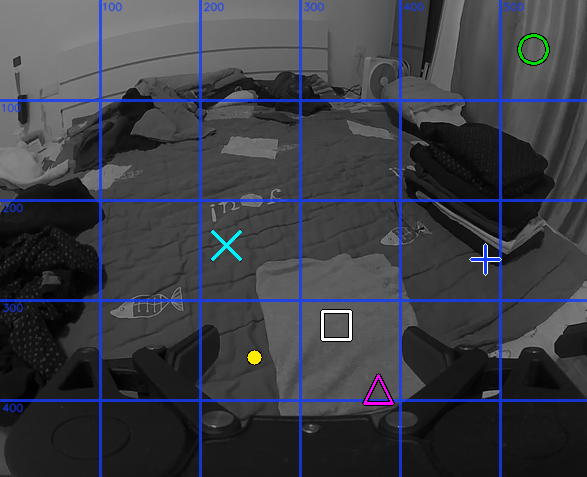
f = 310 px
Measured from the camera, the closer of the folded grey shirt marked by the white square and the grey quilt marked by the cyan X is the folded grey shirt.
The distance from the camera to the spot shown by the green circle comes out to ninety-nine centimetres.
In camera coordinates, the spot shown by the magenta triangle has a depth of thirty-nine centimetres.
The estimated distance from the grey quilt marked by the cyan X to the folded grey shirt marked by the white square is thirty-one centimetres.
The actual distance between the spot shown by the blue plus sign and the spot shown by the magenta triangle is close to forty-three centimetres.
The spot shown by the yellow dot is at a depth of forty-four centimetres.
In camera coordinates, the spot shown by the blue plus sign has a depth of sixty-two centimetres.
